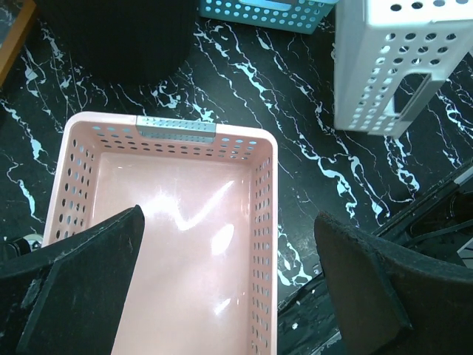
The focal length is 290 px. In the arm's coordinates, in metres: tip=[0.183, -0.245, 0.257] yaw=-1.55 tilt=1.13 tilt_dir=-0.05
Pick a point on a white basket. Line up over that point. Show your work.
White basket: pixel (388, 41)
Where the gripper would land: (201, 238)
Gap right in the image ≈ 0.148 m
Gap up in the image ≈ 0.164 m
Image right, in the arm's axes = (cos(yaw), sin(yaw)) = (cos(-1.55), sin(-1.55)) = (0.021, -1.000)
Image up, in the arm's axes = (-sin(yaw), cos(yaw)) = (1.000, 0.021)
Move = gap right × image right + gap up × image up = 0.148 × (0.021, -1.000) + 0.164 × (1.000, 0.021) = (0.167, -0.145) m
Target = tip + move = (0.183, -0.245) + (0.167, -0.145) = (0.350, -0.390) m
Length of the move = √(0.167² + (-0.145)²) = 0.221 m
Lined up before moving (within 0.02 m)? 0.221 ≥ 0.02, so no
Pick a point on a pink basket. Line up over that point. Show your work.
Pink basket: pixel (201, 179)
Where the gripper would land: (201, 238)
Gap right in the image ≈ -0.002 m
Gap up in the image ≈ 0.073 m
Image right, in the arm's axes = (cos(yaw), sin(yaw)) = (cos(-1.55), sin(-1.55)) = (0.021, -1.000)
Image up, in the arm's axes = (-sin(yaw), cos(yaw)) = (1.000, 0.021)
Move = gap right × image right + gap up × image up = -0.002 × (0.021, -1.000) + 0.073 × (1.000, 0.021) = (0.073, 0.004) m
Target = tip + move = (0.183, -0.245) + (0.073, 0.004) = (0.256, -0.241) m
Length of the move = √(0.073² + 0.004²) = 0.073 m
Lined up before moving (within 0.02 m)? 0.073 ≥ 0.02, so no
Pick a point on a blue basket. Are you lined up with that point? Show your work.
Blue basket: pixel (299, 16)
Where the gripper would land: (201, 238)
Gap right in the image ≈ 0.137 m
Gap up in the image ≈ 0.335 m
Image right, in the arm's axes = (cos(yaw), sin(yaw)) = (cos(-1.55), sin(-1.55)) = (0.021, -1.000)
Image up, in the arm's axes = (-sin(yaw), cos(yaw)) = (1.000, 0.021)
Move = gap right × image right + gap up × image up = 0.137 × (0.021, -1.000) + 0.335 × (1.000, 0.021) = (0.338, -0.130) m
Target = tip + move = (0.183, -0.245) + (0.338, -0.130) = (0.521, -0.375) m
Length of the move = √(0.338² + (-0.130)²) = 0.362 m
Lined up (within 0.02 m)? 0.362 ≥ 0.02, so no
